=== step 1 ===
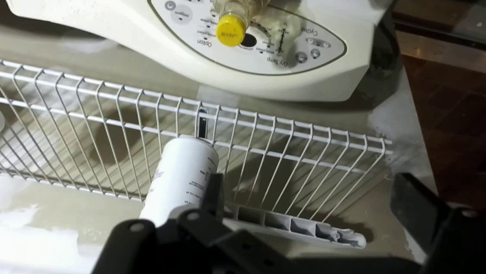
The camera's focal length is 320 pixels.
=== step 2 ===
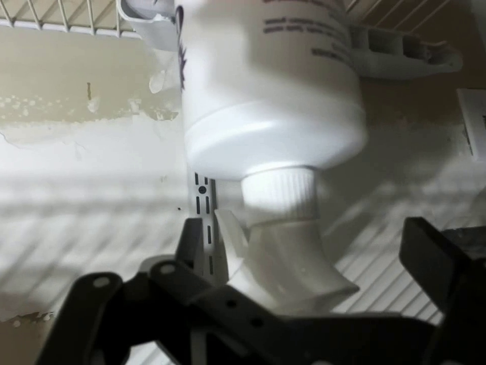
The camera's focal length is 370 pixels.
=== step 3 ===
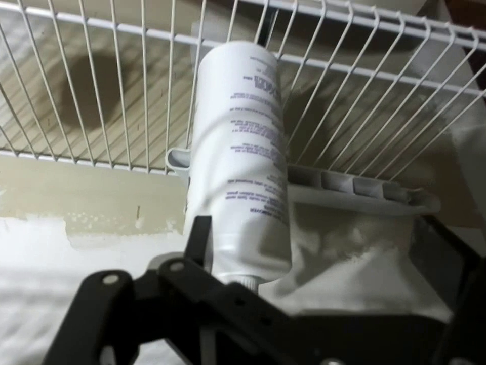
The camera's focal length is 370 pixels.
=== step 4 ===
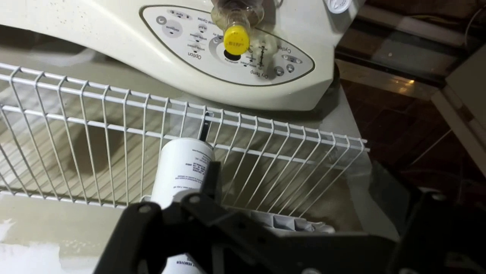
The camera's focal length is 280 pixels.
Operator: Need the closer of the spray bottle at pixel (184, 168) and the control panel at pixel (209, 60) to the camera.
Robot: the spray bottle
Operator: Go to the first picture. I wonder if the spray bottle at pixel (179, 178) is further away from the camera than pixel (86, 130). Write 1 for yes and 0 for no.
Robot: 0
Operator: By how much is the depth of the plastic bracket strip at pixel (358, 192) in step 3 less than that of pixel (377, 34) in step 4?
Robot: 96.1 cm
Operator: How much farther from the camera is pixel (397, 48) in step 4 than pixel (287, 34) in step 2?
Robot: 139.8 cm
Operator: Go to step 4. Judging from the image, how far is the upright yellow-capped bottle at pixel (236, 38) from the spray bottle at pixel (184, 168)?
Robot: about 18.1 cm
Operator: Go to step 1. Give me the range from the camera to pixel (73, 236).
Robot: about 59.7 cm
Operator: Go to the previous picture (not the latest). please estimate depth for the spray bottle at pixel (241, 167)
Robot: about 27.0 cm
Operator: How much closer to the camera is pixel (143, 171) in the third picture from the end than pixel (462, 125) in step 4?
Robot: 108.7 cm
